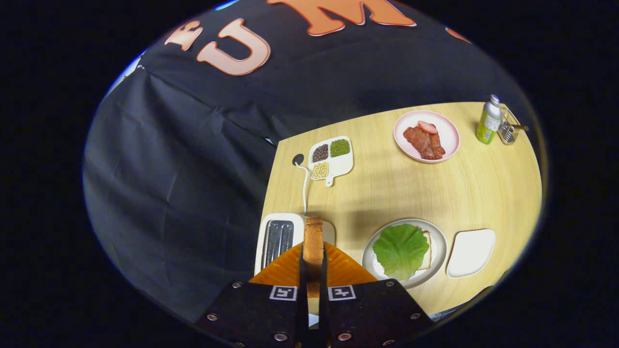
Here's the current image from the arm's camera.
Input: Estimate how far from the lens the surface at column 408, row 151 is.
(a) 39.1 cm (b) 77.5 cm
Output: (a) 39.1 cm
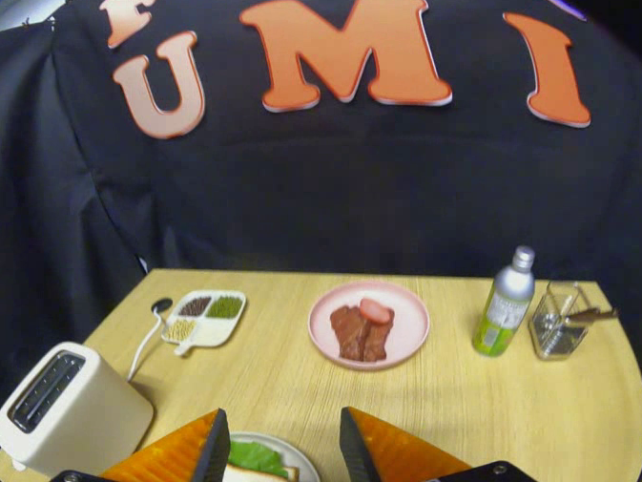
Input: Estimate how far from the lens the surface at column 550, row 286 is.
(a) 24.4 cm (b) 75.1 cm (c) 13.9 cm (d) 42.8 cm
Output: (d) 42.8 cm
